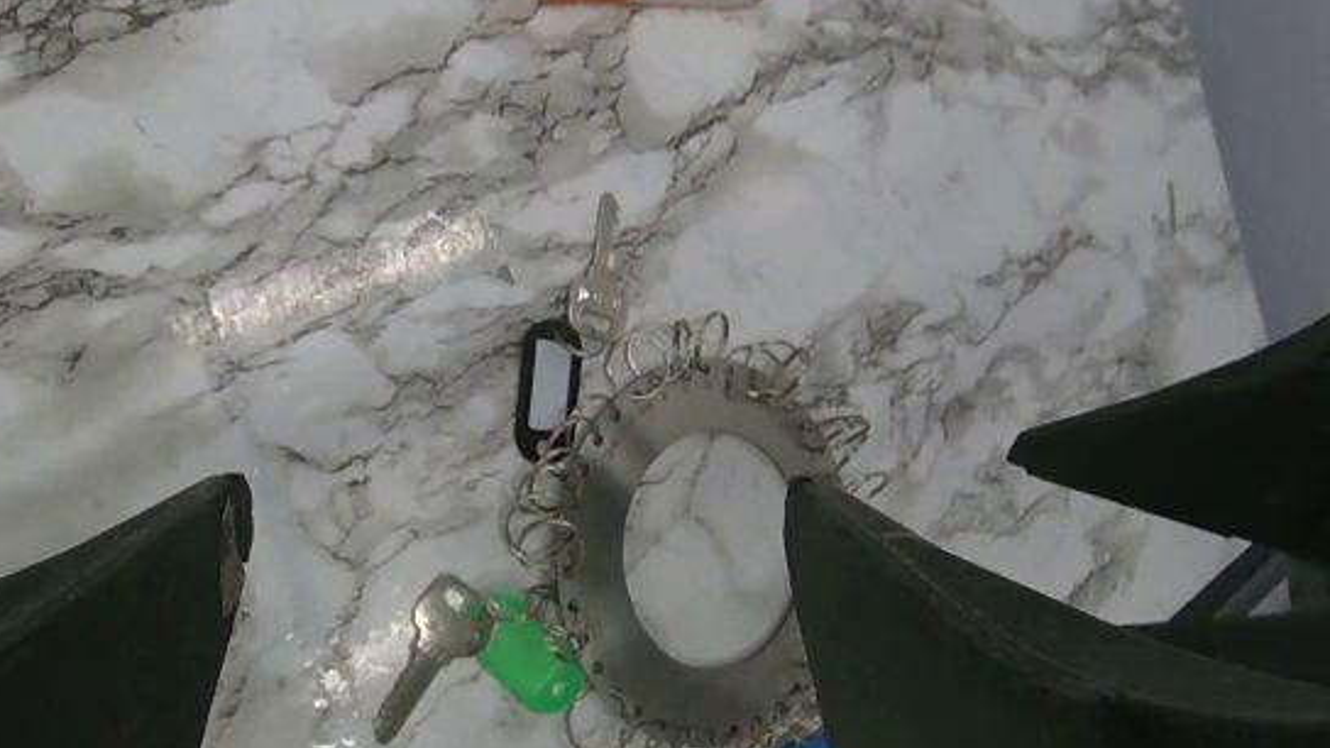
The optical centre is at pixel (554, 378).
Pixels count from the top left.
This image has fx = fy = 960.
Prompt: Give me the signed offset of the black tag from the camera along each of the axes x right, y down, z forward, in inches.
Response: 0.0, -0.2, 12.7

